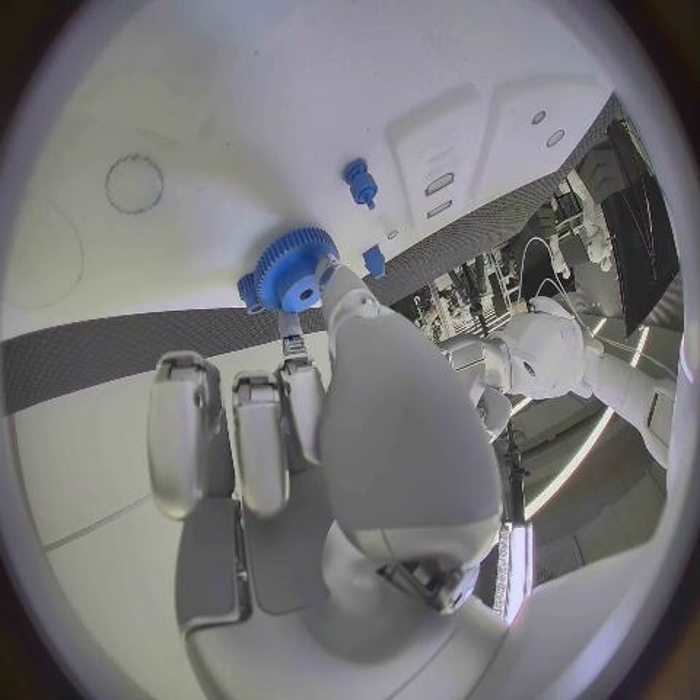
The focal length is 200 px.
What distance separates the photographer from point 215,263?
0.106 metres

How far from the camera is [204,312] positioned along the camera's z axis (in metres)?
0.164

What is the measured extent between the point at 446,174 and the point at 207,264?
0.170 meters

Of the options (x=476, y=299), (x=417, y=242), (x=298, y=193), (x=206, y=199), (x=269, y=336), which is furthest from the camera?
(x=476, y=299)

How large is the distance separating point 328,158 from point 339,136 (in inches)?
0.44

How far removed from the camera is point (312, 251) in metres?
0.124

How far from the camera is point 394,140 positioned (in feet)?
0.257

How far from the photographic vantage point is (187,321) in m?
0.157

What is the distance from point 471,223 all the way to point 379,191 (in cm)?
22.3

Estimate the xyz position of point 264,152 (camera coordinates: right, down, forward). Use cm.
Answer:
(-3.3, -6.4, 6.1)

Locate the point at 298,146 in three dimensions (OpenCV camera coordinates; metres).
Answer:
(-0.020, -0.069, 0.066)

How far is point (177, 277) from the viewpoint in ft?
0.310

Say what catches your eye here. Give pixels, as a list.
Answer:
- gear (298, 271)

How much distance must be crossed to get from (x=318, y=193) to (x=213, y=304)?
0.118 metres

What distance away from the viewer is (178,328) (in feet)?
0.515

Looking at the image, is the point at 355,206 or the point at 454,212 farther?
the point at 454,212

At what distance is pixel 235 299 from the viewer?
0.161 m

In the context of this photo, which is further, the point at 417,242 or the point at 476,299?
the point at 476,299
